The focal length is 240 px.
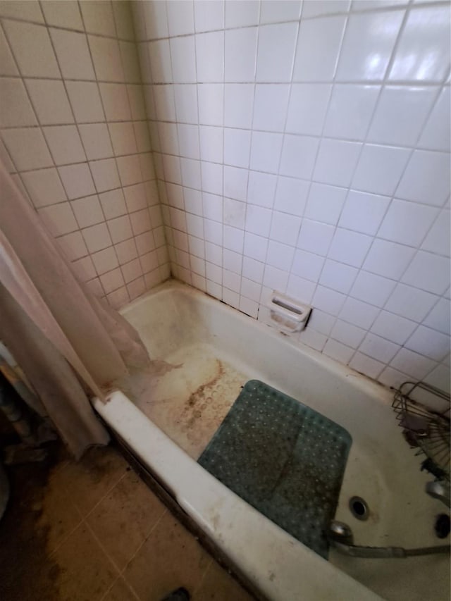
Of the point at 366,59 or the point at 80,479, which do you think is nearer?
the point at 366,59

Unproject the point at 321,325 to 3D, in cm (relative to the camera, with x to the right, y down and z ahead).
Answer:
(40, 10, 101)

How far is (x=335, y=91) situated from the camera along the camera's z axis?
24.7 inches

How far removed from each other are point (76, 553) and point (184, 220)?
1421mm

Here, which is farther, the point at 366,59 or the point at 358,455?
the point at 358,455

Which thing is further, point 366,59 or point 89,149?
point 89,149

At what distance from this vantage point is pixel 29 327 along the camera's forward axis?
75 cm

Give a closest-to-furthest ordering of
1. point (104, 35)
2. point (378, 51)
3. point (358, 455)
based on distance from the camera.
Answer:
point (378, 51), point (104, 35), point (358, 455)

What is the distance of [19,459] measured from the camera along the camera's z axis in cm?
108

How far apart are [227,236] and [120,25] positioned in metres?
0.80

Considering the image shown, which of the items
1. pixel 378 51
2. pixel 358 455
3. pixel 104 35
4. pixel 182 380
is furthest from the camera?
pixel 182 380

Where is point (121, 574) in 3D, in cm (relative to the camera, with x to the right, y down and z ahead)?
(-37, 98, 87)

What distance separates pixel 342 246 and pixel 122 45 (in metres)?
1.05

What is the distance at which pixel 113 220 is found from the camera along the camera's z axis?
1.07m

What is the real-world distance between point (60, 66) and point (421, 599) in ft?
5.92

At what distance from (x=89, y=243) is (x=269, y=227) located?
75 cm

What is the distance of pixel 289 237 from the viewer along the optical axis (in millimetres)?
913

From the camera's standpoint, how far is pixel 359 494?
0.96 m

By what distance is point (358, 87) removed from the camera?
60cm

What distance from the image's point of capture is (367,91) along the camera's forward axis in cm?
59

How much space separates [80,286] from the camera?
3.03ft

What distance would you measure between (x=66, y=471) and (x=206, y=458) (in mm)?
645

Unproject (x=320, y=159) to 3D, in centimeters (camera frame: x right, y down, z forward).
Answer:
(29, -42, 73)
